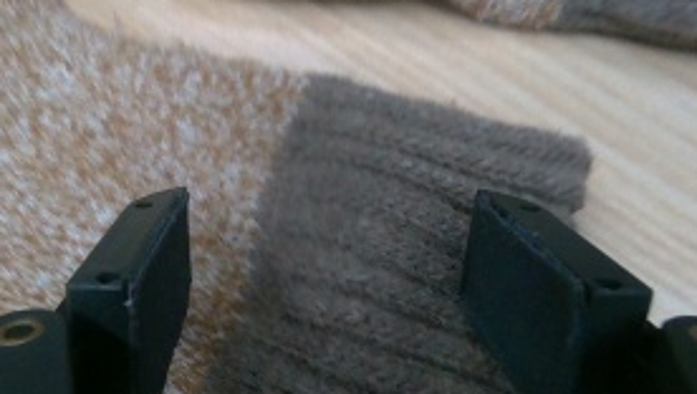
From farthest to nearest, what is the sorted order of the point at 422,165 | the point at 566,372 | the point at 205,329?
the point at 422,165
the point at 205,329
the point at 566,372

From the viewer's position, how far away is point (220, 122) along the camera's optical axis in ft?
0.414

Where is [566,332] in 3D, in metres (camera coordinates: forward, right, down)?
(0.073, 0.027, 0.017)

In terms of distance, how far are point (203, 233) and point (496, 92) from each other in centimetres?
8.7

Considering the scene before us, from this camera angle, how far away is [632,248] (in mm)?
134

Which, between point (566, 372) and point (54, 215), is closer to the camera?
point (566, 372)

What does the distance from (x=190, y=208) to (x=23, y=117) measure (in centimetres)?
5.2

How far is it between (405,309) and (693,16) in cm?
11.7

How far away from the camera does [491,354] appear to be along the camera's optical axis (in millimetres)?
99

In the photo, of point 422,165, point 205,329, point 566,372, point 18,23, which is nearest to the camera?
point 566,372

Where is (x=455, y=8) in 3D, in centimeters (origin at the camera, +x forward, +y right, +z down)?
(16.3, 3.0, -5.4)

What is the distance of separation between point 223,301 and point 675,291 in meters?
0.099

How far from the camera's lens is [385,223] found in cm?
10.9

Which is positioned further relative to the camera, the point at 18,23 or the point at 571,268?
the point at 18,23

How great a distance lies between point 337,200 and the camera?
0.365 feet

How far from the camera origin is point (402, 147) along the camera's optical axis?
12.0 centimetres

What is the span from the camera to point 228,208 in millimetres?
113

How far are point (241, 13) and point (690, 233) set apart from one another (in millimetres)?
127

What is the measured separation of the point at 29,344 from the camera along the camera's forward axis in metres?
0.059

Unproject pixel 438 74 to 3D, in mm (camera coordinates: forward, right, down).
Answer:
(152, 23, -33)

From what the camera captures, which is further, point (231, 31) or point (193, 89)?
point (231, 31)

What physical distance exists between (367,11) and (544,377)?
116mm

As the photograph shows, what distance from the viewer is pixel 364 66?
5.99 inches
